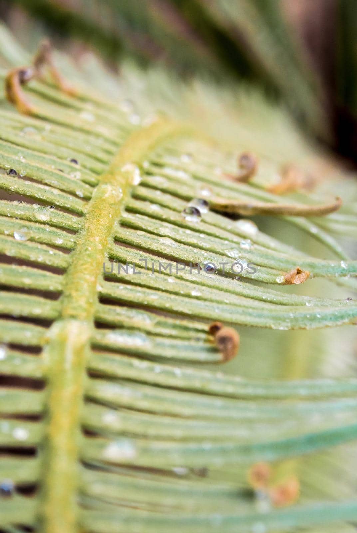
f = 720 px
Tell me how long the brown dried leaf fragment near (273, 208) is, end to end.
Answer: 3.5 cm.
